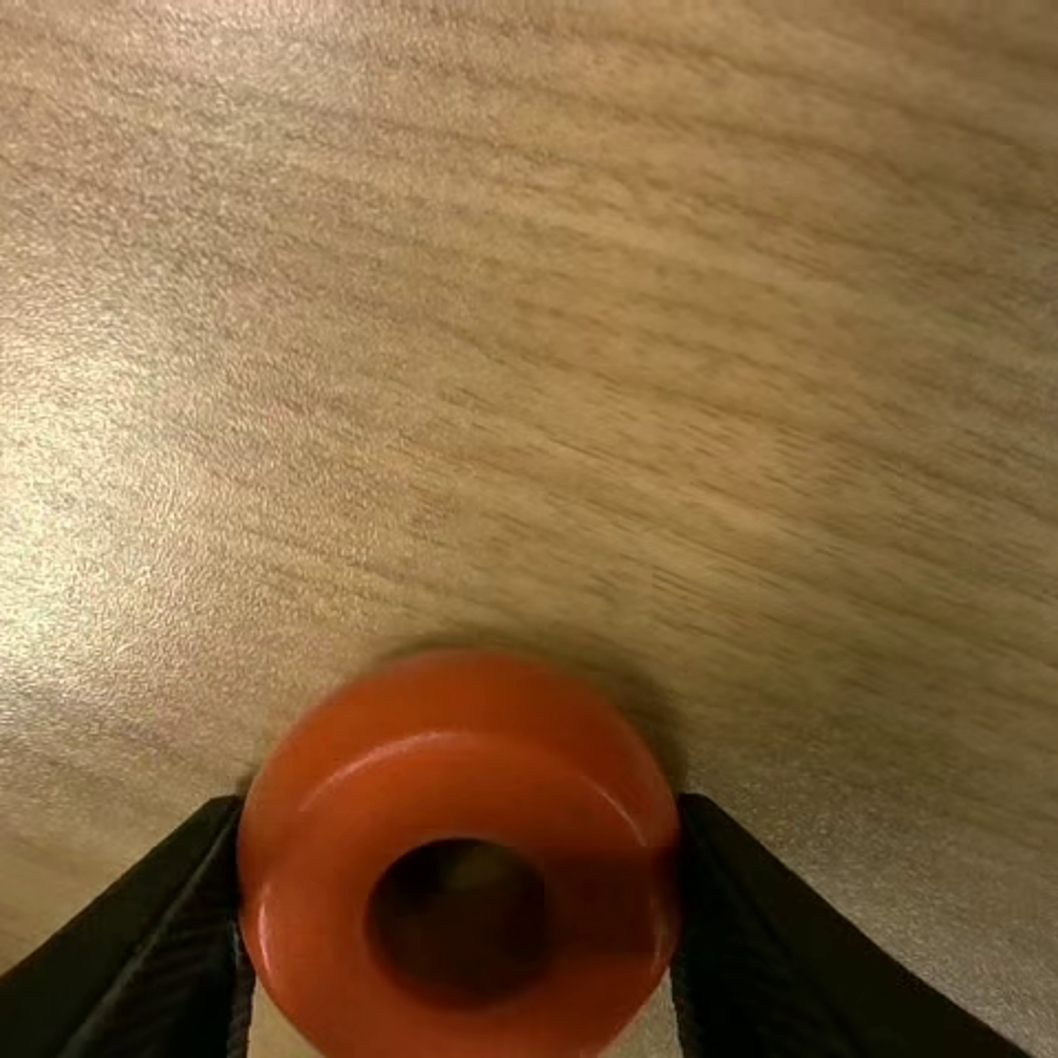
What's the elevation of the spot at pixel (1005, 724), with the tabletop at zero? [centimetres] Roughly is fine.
0 cm.
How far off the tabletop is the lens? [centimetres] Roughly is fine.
9 cm.
